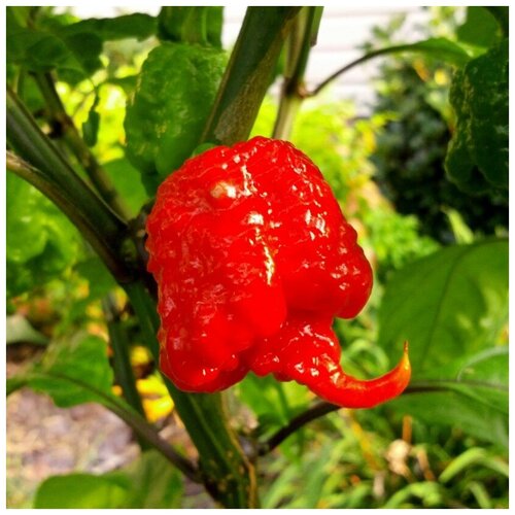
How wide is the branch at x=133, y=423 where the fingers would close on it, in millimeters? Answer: Somewhere near 3 millimeters.
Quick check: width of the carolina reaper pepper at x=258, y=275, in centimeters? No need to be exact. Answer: It measures about 4 centimeters.
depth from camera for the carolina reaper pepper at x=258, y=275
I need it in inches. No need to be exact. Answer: It's about 7 inches away.
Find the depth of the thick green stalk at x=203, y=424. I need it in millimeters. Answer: Looks like 233 millimeters.
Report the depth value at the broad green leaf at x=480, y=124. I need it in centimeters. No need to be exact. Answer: It's roughly 22 centimeters from the lens.
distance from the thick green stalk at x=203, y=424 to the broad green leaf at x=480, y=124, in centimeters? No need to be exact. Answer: My estimate is 7 centimeters.
